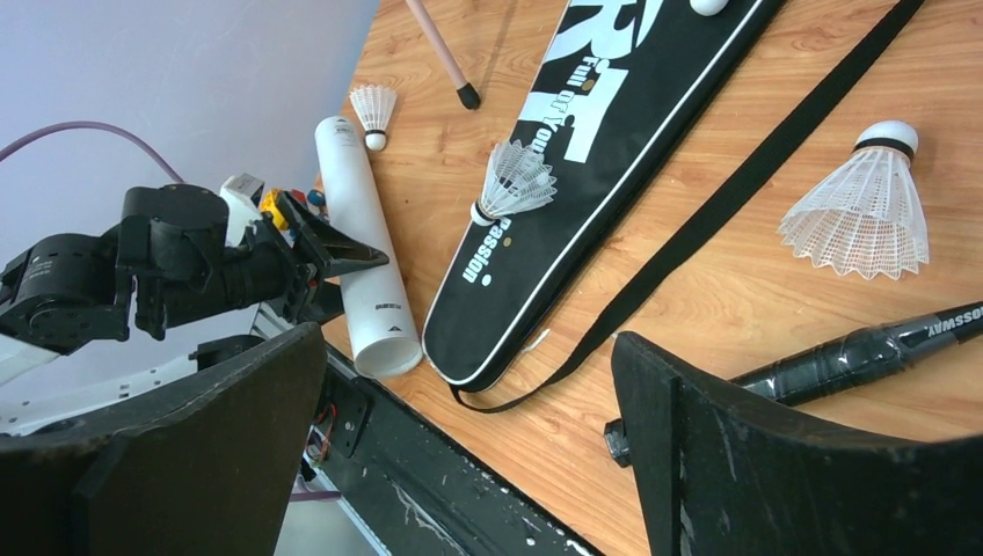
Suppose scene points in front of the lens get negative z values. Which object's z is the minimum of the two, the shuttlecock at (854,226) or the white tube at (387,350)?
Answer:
The white tube.
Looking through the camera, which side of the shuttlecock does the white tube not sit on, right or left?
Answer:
Right.
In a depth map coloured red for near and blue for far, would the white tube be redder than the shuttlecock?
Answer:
No.
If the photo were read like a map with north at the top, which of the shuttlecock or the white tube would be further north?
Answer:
The shuttlecock.
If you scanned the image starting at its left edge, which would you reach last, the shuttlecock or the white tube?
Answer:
The shuttlecock.
